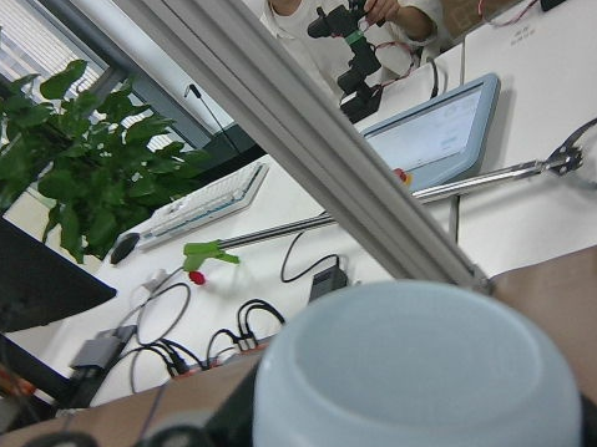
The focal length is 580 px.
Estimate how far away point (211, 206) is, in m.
1.333
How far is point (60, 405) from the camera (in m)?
1.086
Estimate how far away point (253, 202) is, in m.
1.259
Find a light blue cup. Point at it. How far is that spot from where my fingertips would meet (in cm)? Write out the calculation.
Where the fingertips would meet: pixel (394, 366), depth ~ 16.0 cm
Light blue cup: pixel (414, 369), depth ~ 11.3 cm
Forward = object depth - fingertip depth = 11.3 - 16.0 = -4.7 cm
Right of the fingertips ~ 0.1 cm
Down from the fingertips ~ -1.6 cm
Straight-line distance = sqrt(forward**2 + right**2 + down**2) = sqrt((-4.7)**2 + 0.1**2 + (-1.6)**2) = 5.0 cm
